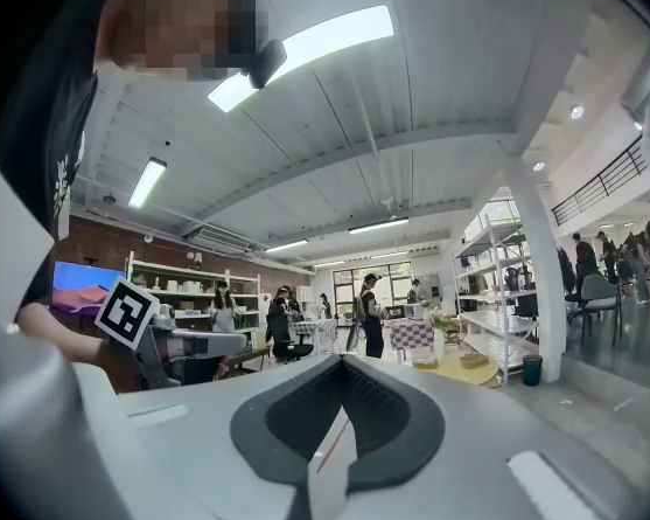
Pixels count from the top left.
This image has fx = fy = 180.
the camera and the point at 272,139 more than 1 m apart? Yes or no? Yes
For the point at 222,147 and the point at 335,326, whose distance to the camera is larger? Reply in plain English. the point at 335,326
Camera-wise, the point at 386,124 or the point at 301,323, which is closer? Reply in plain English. The point at 386,124, it seems.
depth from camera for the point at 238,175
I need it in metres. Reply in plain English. Roughly 2.21 m from the viewpoint.
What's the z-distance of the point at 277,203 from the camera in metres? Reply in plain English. 3.01 m, roughly.
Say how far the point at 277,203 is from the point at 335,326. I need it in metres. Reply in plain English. I get 2.81 m.
